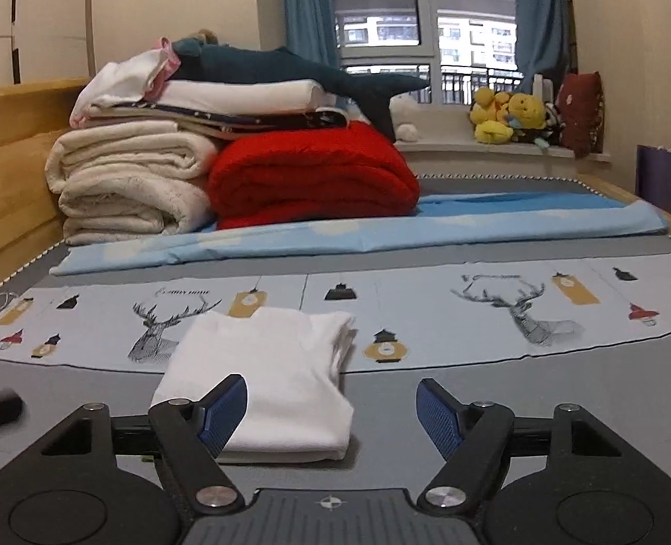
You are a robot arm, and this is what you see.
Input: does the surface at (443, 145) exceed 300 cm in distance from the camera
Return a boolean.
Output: False
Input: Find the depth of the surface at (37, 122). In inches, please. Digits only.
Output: 40.5
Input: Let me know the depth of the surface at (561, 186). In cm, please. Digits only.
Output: 133.8
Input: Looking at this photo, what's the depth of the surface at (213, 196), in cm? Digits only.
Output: 105.8
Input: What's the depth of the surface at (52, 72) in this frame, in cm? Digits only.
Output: 114.6
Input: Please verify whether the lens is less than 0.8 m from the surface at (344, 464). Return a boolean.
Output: True
